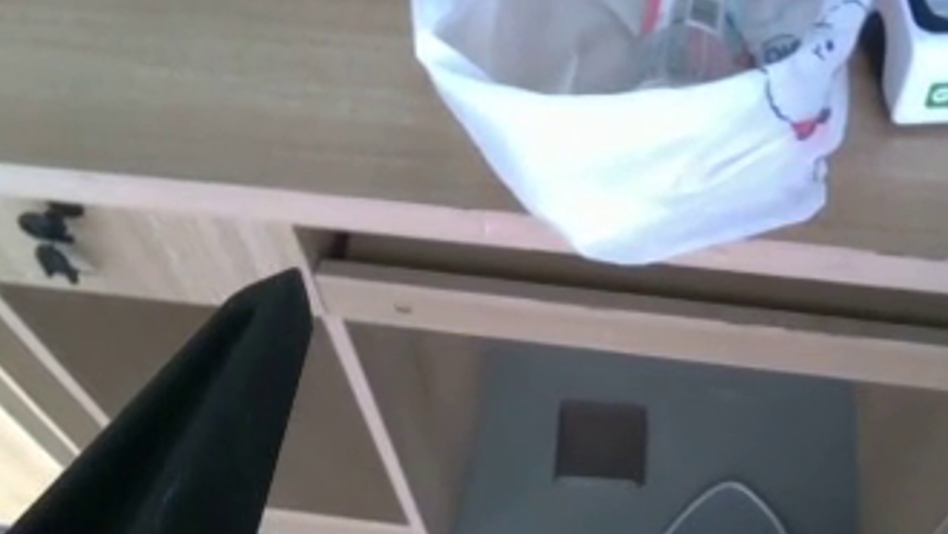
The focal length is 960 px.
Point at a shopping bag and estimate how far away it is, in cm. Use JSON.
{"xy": [621, 33], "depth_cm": 54.6}
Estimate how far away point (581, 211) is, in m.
0.428
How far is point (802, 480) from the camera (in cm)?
111.4
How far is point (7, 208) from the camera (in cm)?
54.1
